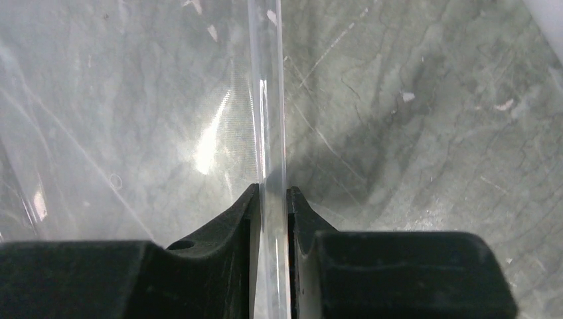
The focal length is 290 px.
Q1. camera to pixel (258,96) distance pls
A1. 142 millimetres

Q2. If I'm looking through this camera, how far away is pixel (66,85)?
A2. 178 millimetres

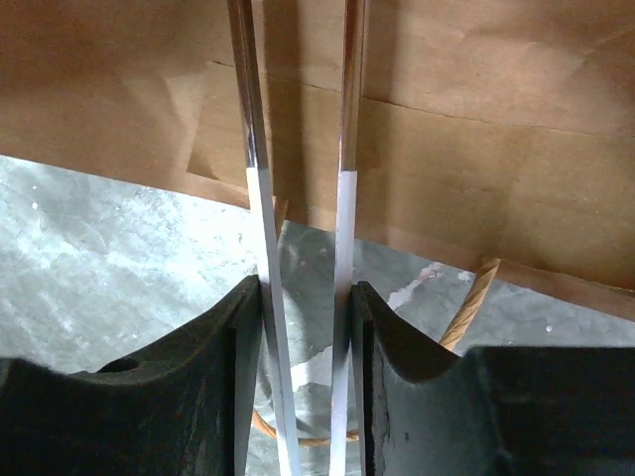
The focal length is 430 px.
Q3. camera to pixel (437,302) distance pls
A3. 158 millimetres

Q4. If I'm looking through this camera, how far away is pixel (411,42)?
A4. 136 millimetres

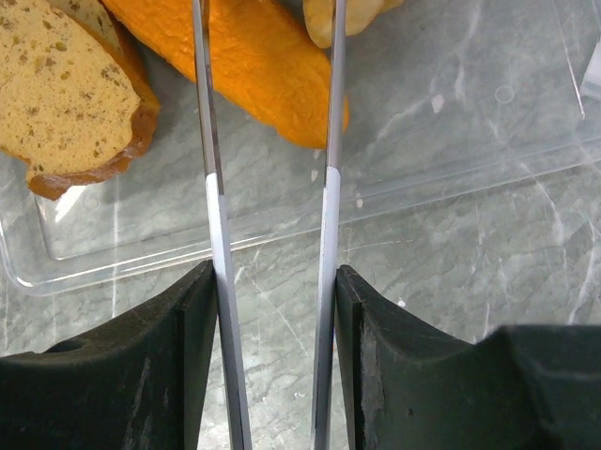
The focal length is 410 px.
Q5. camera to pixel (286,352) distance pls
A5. 254 millimetres

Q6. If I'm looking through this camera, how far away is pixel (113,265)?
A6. 260 millimetres

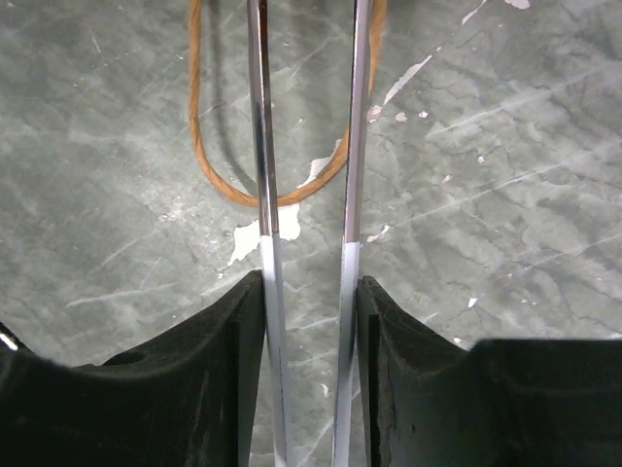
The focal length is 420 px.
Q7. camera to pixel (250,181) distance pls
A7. 177 millimetres

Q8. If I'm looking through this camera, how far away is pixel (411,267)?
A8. 174 millimetres

